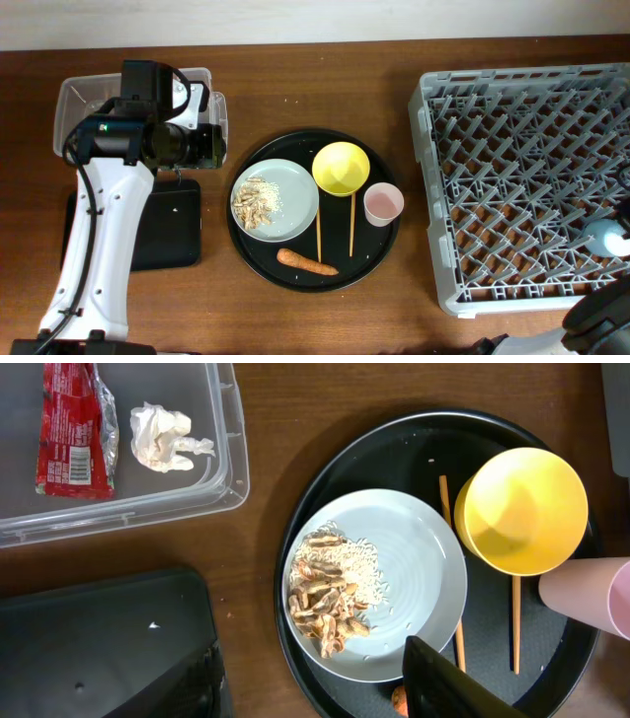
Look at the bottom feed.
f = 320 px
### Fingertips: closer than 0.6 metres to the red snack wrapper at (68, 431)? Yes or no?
Yes.

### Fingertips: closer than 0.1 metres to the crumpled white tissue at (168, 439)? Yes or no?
No.

